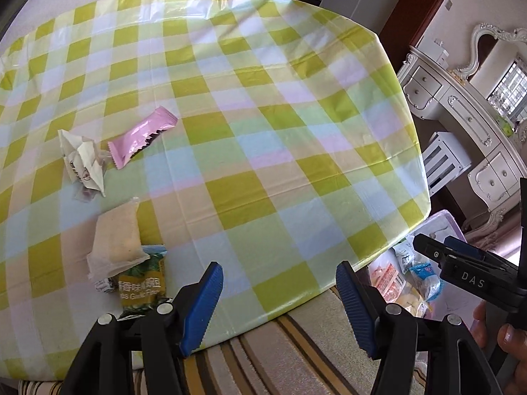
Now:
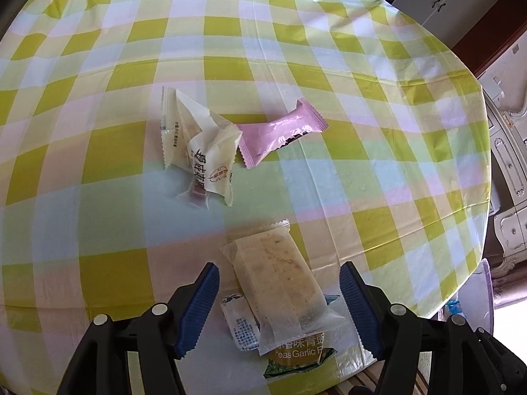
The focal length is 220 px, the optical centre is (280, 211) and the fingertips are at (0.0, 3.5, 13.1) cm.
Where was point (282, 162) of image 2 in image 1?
[146, 158]
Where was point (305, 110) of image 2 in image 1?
[157, 114]
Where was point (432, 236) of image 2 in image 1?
[327, 190]
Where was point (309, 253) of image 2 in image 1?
[158, 220]
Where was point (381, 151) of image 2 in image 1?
[253, 126]
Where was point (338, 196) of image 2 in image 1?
[192, 172]
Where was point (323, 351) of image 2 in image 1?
[161, 293]
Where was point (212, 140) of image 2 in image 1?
[75, 153]
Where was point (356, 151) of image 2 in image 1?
[220, 133]
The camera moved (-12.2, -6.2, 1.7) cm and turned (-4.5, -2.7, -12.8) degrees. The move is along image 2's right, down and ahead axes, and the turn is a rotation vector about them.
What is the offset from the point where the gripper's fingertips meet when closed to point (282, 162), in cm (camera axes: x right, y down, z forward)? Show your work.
In image 1: (146, 158)
Lens distortion: too large to triangulate
Estimated depth ~ 18.6 cm
Right of the camera = (x - centre x) * depth / focal length = (282 - 280) * 18.6 / 220 = 0.2 cm
Down from the camera = (y - centre y) * depth / focal length = (162 - 211) * 18.6 / 220 = -4.1 cm
From the fingertips = (right, down, depth) - fingertips = (0.2, -4.1, 18.6) - (0.0, 3.5, 13.1) = (0.2, -7.6, 5.5) cm
Between the fingers? no
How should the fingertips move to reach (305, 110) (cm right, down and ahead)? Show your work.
In image 1: (157, 114)
Lens distortion: too large to triangulate
Estimated depth ~ 17.8 cm
Right of the camera ~ 2.3 cm
Down from the camera ~ -8.9 cm
From the fingertips = (right, down, depth) - fingertips = (2.3, -8.9, 17.8) - (0.0, 3.5, 13.1) = (2.3, -12.4, 4.7) cm
Between the fingers? no
